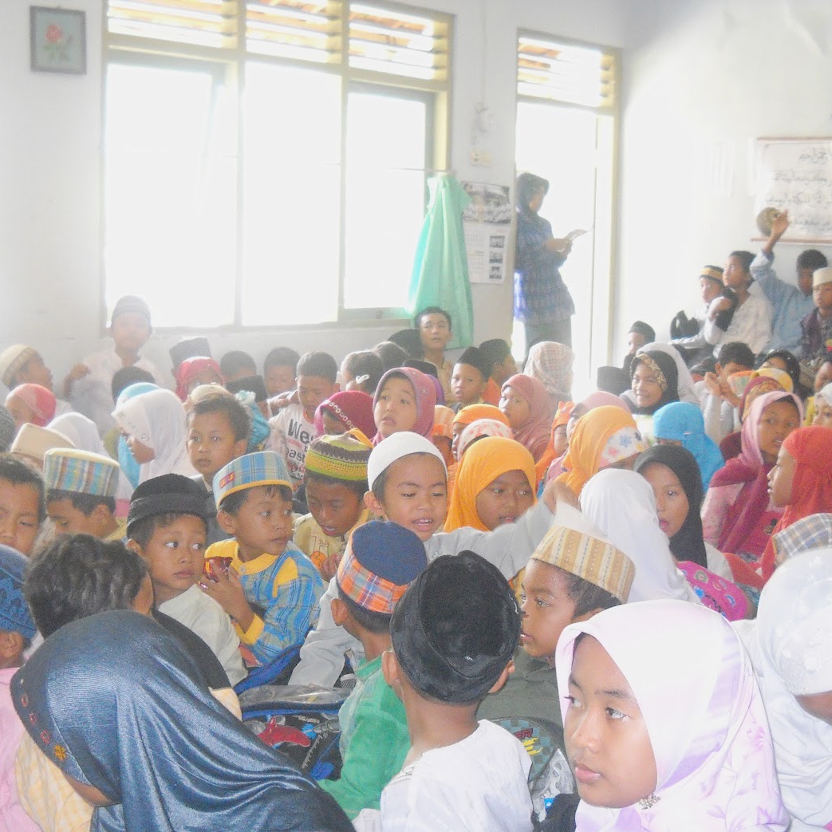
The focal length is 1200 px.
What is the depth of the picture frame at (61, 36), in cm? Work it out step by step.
Endpoints: (58, 8), (58, 73)
Actual size ≈ 33.5 cm
Apparent size = 73 − 8 = 65 px
Depth = focal length × actual size / apparent size = 1200 × 33.5 / 65 = 618.5 cm
